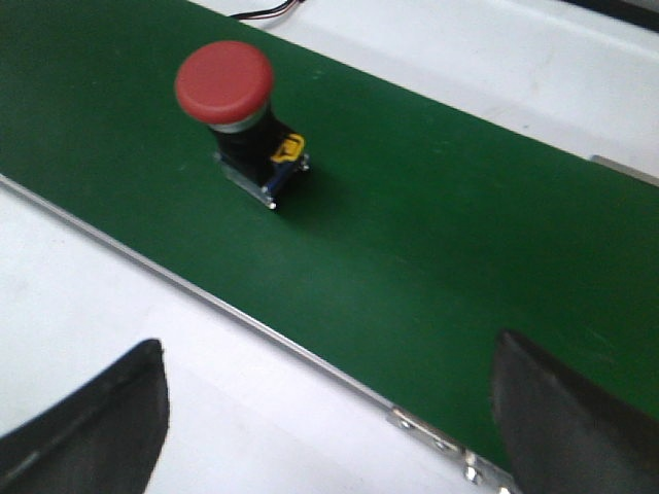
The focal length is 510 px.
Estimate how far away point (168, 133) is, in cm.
27.4
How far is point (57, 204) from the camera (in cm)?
26.4
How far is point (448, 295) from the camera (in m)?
0.229
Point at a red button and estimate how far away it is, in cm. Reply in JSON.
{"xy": [224, 81], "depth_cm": 17.6}
